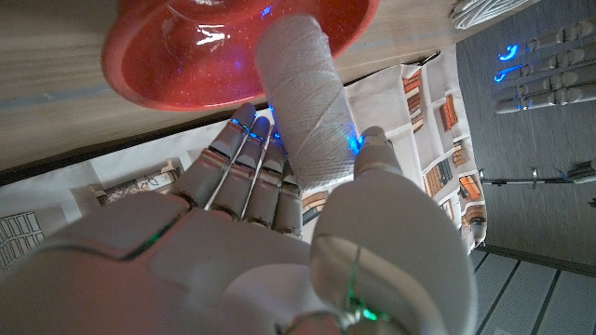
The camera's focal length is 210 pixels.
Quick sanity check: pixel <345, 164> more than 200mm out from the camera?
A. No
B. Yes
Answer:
A
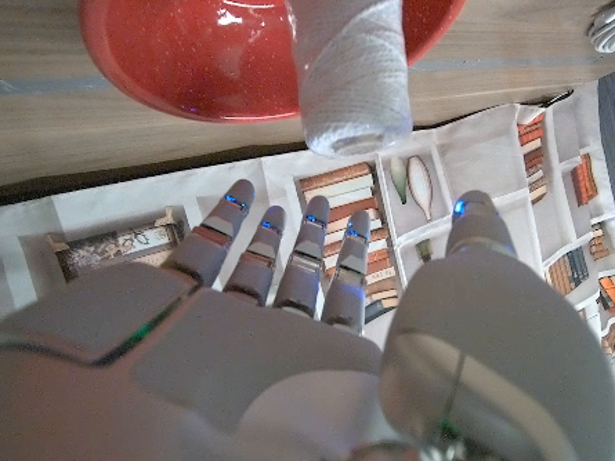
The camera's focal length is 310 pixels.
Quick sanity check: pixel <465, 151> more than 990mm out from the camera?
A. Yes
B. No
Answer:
B
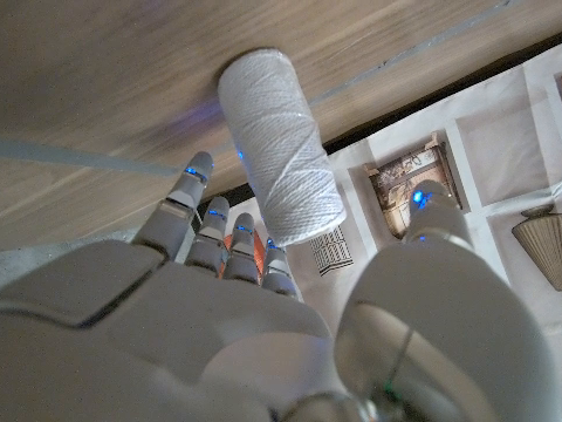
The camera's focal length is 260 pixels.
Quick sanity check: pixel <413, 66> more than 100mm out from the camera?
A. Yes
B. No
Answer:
A
